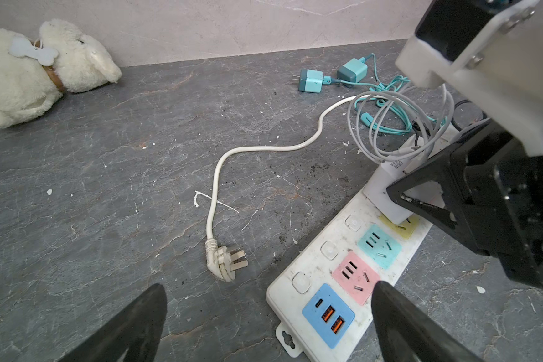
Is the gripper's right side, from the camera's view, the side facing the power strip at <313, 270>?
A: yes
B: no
A: yes
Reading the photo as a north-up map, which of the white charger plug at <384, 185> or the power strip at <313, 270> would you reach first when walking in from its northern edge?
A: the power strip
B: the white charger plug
B: the white charger plug
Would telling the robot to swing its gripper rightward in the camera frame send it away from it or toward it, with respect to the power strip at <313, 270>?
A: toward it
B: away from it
A: toward it
